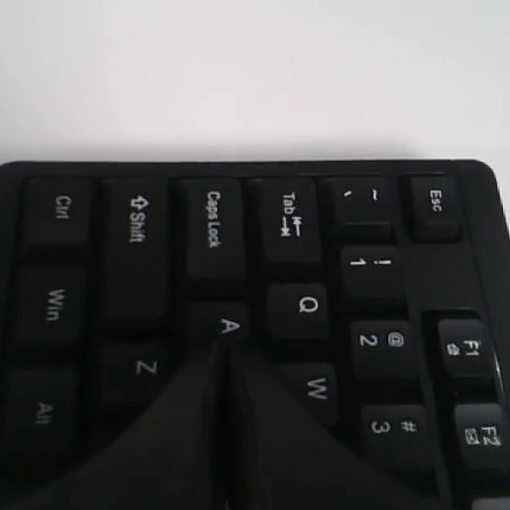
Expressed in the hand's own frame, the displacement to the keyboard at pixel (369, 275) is 3.6 cm right, 2.1 cm up and 2.5 cm forward.
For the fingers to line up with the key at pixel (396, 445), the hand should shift 3.7 cm right.
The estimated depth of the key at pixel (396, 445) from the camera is 12.2 cm.
